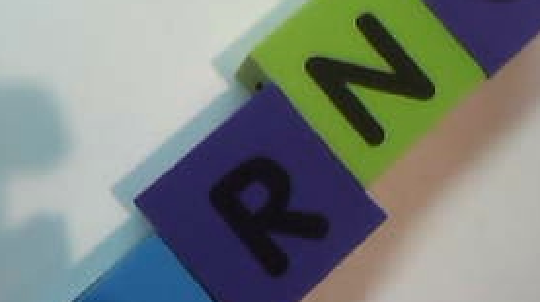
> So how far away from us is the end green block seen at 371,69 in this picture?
Approx. 25.2 cm.
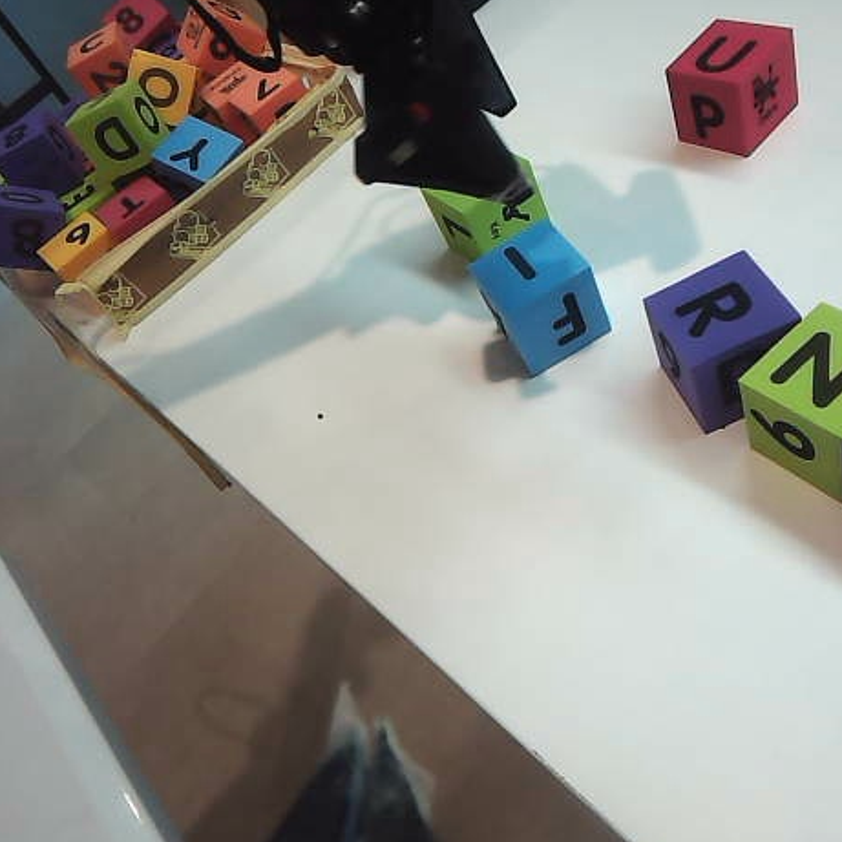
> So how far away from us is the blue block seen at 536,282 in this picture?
Approx. 41.9 cm.
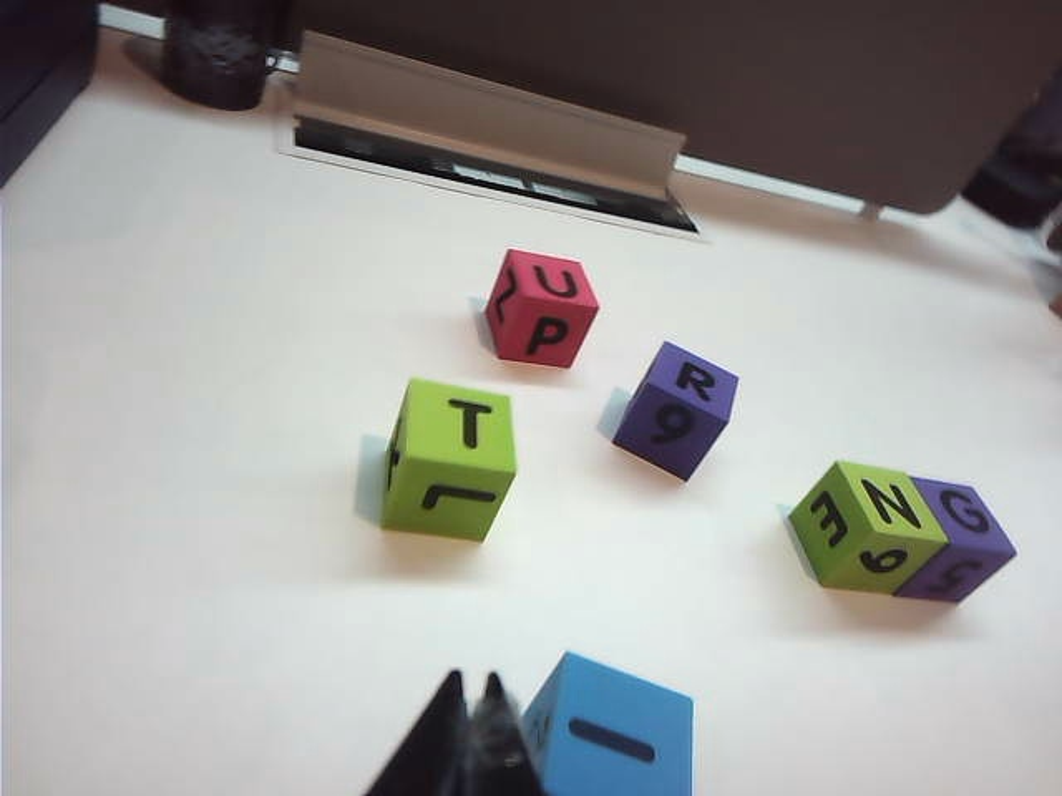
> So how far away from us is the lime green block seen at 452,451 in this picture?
Approx. 32.5 cm.
